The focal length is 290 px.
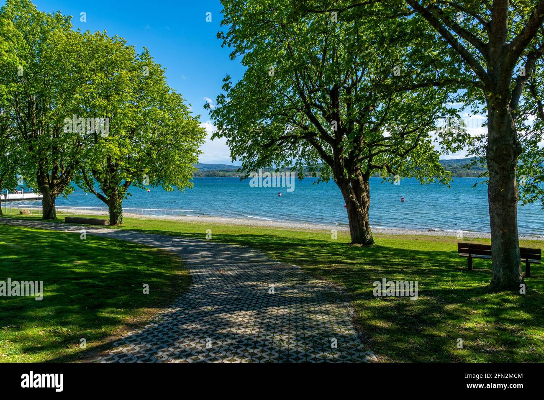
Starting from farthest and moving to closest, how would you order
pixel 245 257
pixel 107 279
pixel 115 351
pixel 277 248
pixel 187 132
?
pixel 187 132, pixel 277 248, pixel 245 257, pixel 107 279, pixel 115 351

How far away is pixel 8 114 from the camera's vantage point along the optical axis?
80.0ft

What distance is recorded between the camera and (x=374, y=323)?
6762mm

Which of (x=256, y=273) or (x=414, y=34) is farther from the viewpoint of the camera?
(x=256, y=273)

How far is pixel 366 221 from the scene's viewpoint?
18.7 metres

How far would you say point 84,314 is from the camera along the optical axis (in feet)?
22.5

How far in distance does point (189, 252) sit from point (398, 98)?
14882mm

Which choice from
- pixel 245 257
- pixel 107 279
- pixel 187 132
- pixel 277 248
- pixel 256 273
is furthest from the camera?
pixel 187 132

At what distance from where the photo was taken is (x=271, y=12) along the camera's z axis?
14.7 meters

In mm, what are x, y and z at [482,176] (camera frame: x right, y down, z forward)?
(9542, -1073, 12977)

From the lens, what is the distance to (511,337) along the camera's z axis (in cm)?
598

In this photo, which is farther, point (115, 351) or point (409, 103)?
point (409, 103)

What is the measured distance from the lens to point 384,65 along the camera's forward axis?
10.8 meters

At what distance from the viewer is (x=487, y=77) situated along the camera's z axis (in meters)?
8.26

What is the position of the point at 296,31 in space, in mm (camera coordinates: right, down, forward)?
(1253, -8640, 14633)

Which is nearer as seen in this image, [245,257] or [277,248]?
[245,257]

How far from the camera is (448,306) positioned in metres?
7.75

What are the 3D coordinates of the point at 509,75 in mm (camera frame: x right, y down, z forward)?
(6754, -3541, 8133)

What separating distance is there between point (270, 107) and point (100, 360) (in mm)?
14248

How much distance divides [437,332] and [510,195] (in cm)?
508

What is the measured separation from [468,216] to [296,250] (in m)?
50.5

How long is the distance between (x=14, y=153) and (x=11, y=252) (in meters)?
17.2

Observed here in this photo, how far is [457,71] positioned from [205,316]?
399 inches
